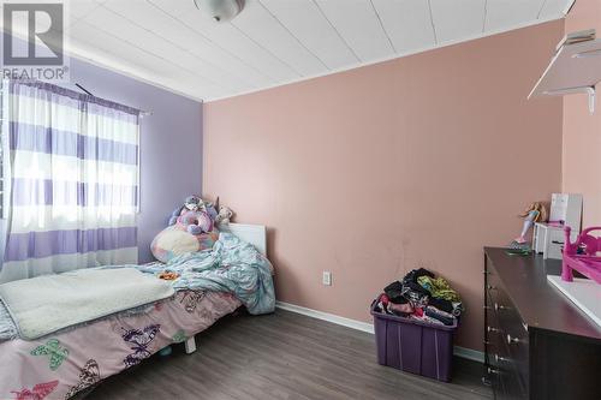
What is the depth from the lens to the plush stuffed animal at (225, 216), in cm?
311.7
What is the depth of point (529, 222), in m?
1.731
